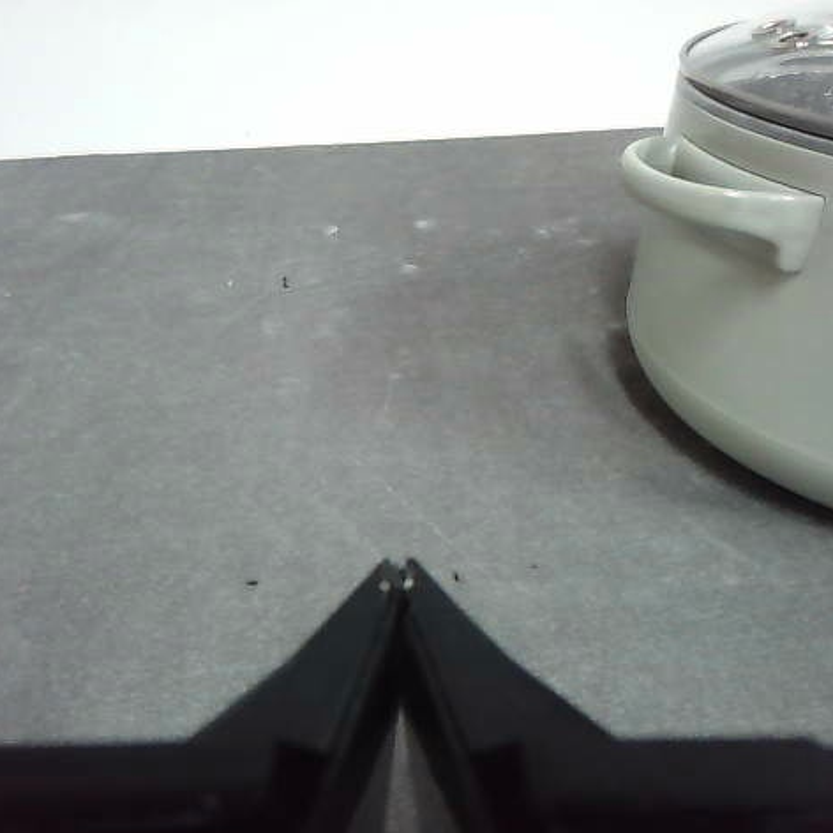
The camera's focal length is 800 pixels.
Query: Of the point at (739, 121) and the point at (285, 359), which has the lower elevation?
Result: the point at (285, 359)
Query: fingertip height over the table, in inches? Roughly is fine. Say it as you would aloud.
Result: four inches
